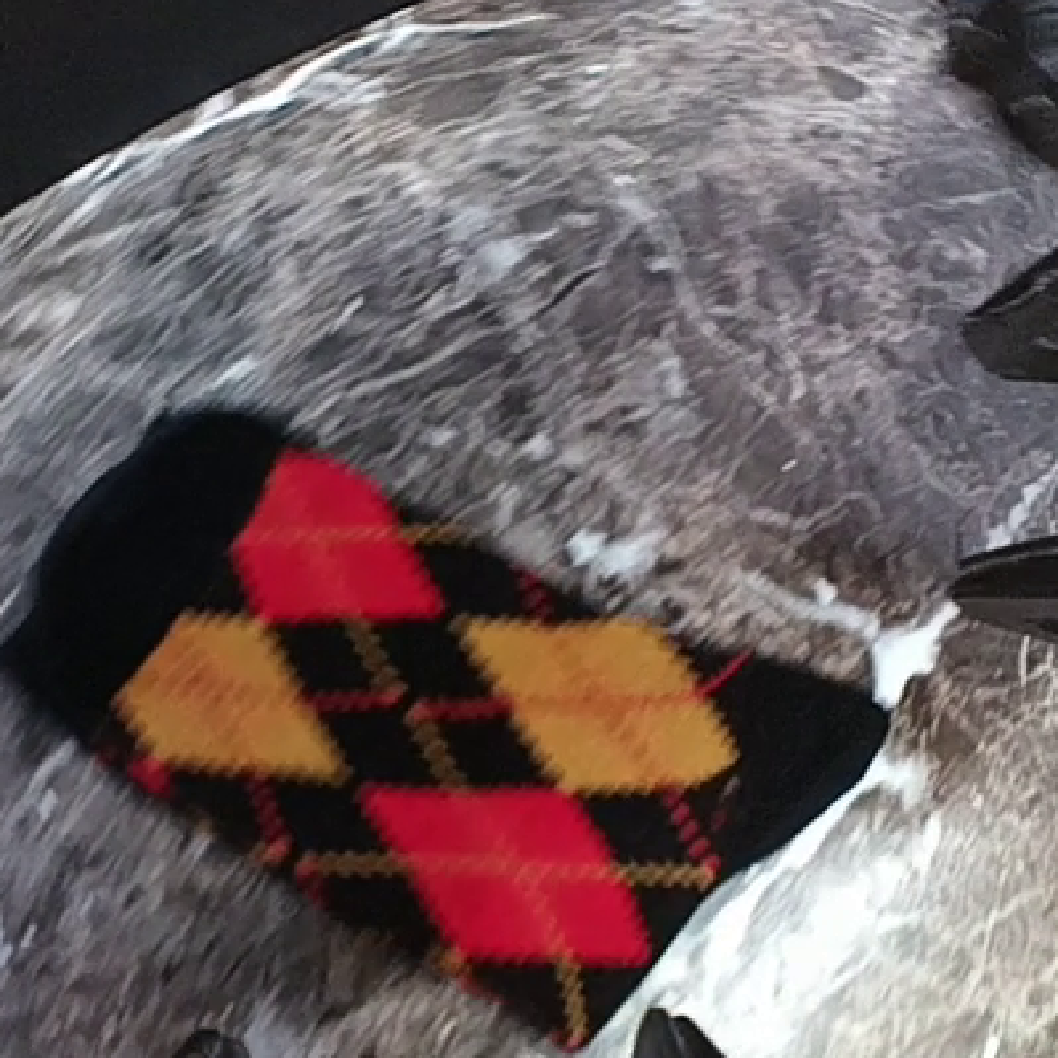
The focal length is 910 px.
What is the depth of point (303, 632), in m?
0.175
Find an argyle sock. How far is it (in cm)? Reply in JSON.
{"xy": [446, 741], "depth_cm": 16.7}
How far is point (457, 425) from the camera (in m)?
0.199
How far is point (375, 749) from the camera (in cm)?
16.7
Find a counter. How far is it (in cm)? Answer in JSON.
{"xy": [711, 290], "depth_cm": 20.9}
